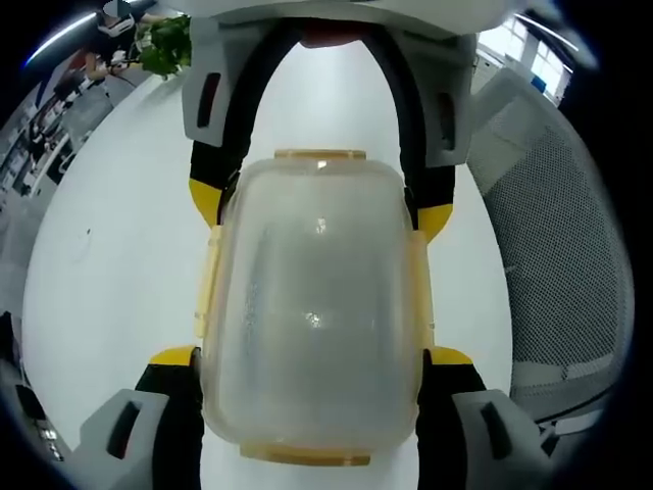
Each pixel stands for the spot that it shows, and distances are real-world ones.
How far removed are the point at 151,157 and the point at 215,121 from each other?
0.318 metres

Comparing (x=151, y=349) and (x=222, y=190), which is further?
(x=151, y=349)

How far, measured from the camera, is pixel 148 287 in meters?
0.169

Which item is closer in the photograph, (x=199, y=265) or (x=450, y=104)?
(x=450, y=104)

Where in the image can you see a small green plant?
(163, 43)

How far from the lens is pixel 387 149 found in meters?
0.237

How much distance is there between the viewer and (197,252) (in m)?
0.184

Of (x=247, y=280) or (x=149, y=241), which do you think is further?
(x=149, y=241)

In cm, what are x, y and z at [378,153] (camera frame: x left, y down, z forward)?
(-6.8, -11.1, 23.3)

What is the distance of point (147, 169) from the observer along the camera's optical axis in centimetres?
24.4

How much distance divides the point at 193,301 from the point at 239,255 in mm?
73

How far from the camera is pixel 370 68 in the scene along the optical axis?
37.1 centimetres

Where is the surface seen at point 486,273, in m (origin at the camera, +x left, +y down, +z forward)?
(-0.167, 0.026, 0.169)

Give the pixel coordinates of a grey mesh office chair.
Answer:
(556, 246)

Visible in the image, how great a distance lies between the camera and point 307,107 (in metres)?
0.281

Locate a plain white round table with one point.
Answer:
(112, 276)

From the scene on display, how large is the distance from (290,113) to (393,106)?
0.553ft

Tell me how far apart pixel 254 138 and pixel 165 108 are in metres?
0.364

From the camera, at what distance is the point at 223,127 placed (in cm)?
7.5

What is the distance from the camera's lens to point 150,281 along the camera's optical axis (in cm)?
17.2
